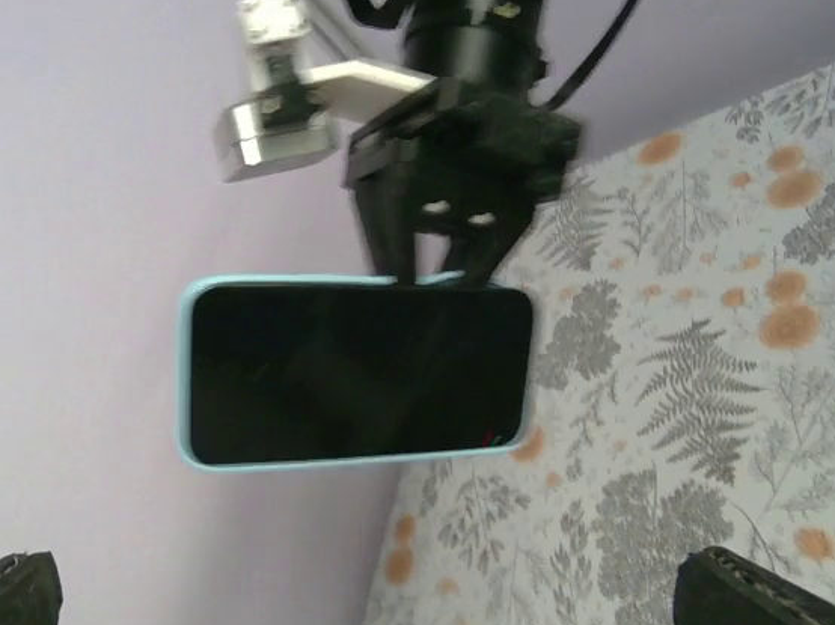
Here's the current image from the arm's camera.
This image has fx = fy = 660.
[request] What is the remaining forward travel for the fingers to reach the phone?
A: 3.0in
B: 6.3in
[reply] B
[request] How far does the hand have to reach forward to get level with the light-blue case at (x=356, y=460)?
A: 10.5in
B: 5.9in
C: 1.9in
D: 3.3in
[reply] B
[request] How far do I need to slide sideways to line up with the light-blue case?
[reply] Left: 0.1in.
